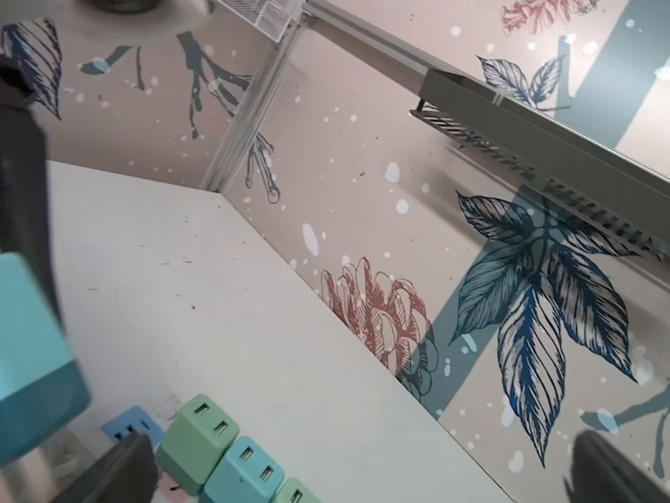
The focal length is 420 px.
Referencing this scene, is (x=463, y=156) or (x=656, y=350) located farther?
(x=463, y=156)

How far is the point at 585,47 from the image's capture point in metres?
0.573

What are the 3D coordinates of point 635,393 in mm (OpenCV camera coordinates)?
(386, 169, 531)

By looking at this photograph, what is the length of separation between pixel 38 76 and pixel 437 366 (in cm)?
73.3

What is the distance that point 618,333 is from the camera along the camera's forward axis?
0.545 metres

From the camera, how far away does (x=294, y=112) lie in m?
0.863

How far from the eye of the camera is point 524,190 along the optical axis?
2.021 feet

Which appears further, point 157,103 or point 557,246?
point 157,103

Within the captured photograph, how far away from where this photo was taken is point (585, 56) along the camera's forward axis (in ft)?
1.878

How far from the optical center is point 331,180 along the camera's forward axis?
2.650 feet

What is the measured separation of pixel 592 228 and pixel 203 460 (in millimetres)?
541

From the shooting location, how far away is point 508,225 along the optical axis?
62.7cm

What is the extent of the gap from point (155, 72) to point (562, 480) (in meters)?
0.869

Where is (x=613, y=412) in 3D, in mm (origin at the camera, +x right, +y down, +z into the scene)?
(364, 195, 545)

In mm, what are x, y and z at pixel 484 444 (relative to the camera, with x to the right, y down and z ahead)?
(221, 261, 629)

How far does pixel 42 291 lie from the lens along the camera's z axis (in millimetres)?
128

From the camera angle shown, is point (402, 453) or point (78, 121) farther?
point (78, 121)

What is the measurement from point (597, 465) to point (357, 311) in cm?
67.6

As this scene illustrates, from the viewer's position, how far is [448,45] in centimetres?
68.7

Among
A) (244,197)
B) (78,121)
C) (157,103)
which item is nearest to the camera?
(78,121)

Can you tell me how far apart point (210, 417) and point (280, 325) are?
303mm

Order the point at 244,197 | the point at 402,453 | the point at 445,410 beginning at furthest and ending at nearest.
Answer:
the point at 244,197 > the point at 445,410 > the point at 402,453

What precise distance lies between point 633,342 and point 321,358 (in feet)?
1.348
